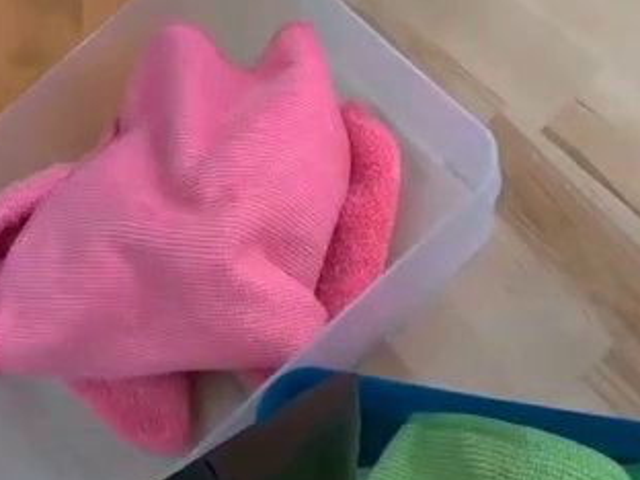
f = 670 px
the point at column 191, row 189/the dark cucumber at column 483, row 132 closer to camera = not found
depth of the teal basket at column 466, row 409 = 22.3 cm
